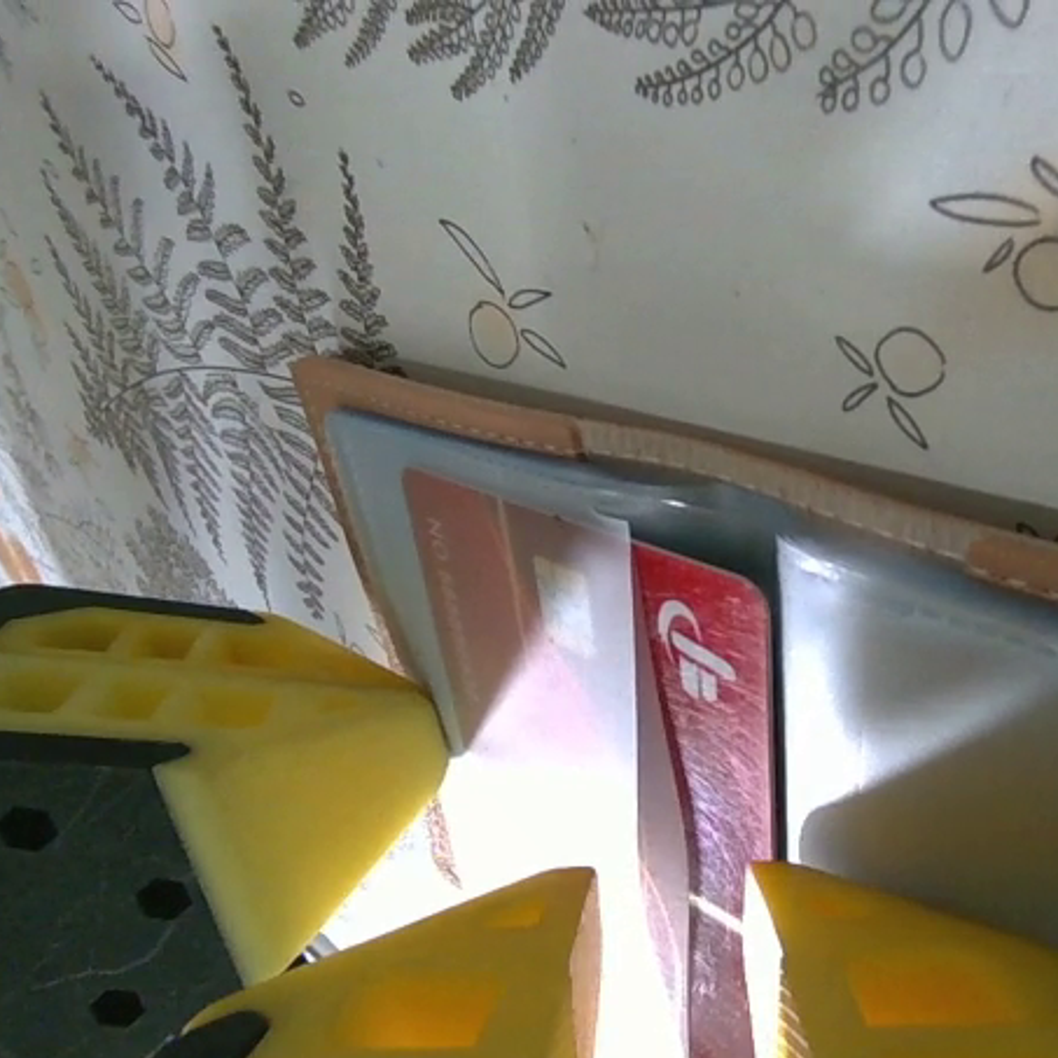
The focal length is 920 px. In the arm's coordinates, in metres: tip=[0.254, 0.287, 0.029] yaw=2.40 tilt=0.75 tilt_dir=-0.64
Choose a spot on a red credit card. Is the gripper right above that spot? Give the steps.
Red credit card: at (706, 620)
Going straight down, the gripper lands at: (747, 840)
Error right in the picture ≈ -0.005 m
Error up in the picture ≈ 0.026 m
Picture right, in the arm's axes = (cos(yaw), sin(yaw)) = (cos(2.40), sin(2.40)) = (-0.737, 0.675)
Picture up, in the arm's axes = (-sin(yaw), cos(yaw)) = (-0.675, -0.737)
Move = error right × picture right + error up × picture up = -0.005 × (-0.737, 0.675) + 0.026 × (-0.675, -0.737) = (-0.014, -0.023) m
Target = tip + move = (0.254, 0.287) + (-0.014, -0.023) = (0.240, 0.264) m
Length of the move = √((-0.014)² + (-0.023)²) = 0.027 m
Lined up (within 0.02 m)? 0.027 ≥ 0.02, so no
